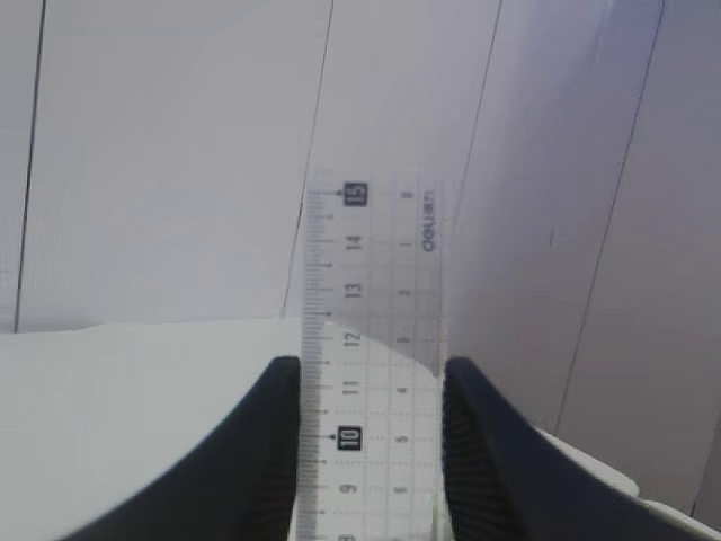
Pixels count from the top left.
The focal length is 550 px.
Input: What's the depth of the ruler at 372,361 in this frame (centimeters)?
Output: Approx. 11.5 cm
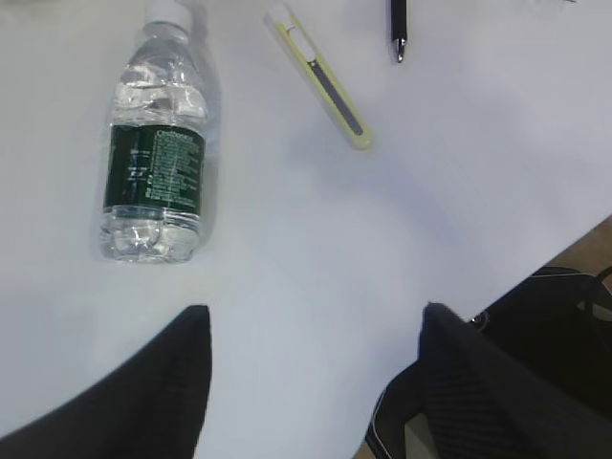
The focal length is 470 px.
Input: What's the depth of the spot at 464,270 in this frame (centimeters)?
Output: Approx. 32.4 cm
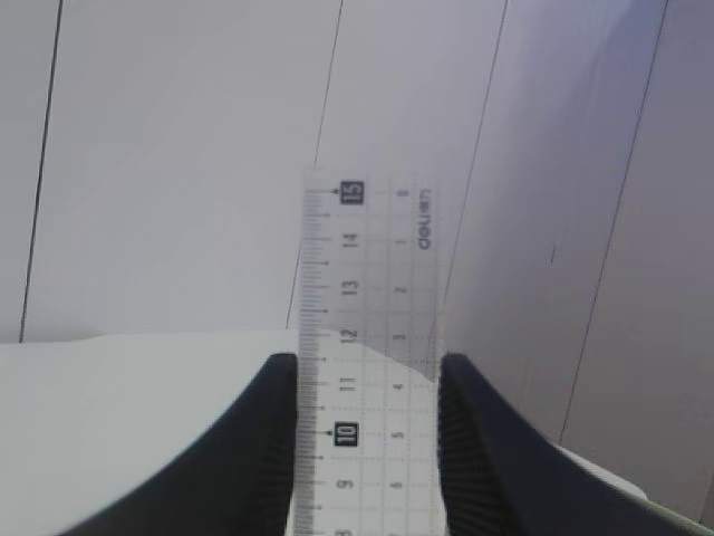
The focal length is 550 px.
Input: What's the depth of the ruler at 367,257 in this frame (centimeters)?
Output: Approx. 11.5 cm
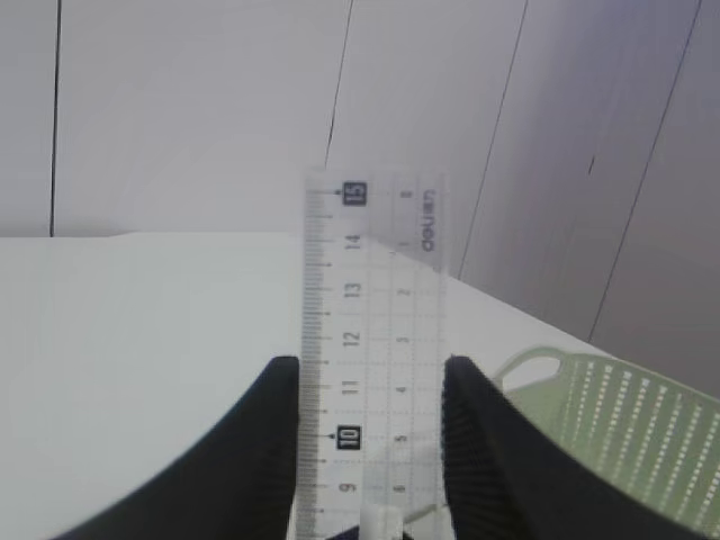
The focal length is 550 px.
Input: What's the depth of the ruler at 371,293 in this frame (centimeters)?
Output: Approx. 11.5 cm
